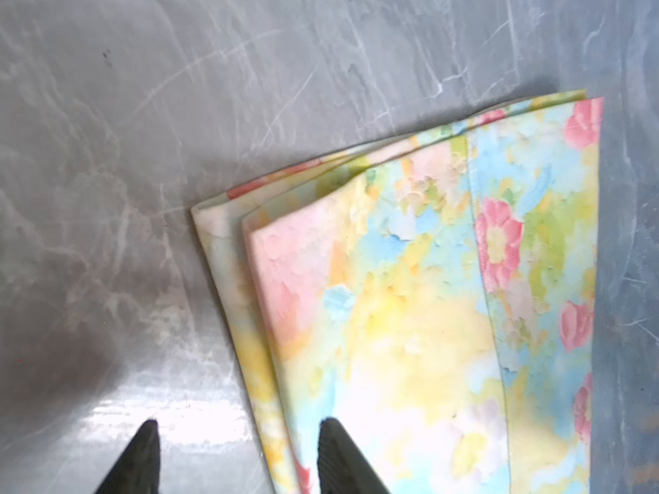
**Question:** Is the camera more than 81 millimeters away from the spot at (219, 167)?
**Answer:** Yes

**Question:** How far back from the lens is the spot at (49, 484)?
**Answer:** Approximately 9.1 centimeters

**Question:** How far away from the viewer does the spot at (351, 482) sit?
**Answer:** Approximately 7.6 centimeters

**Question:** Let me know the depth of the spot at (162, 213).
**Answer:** Approximately 10.2 centimeters

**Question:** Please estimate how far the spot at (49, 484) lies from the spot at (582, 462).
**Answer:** Approximately 29.7 centimeters

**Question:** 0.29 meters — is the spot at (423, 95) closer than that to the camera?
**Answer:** Yes

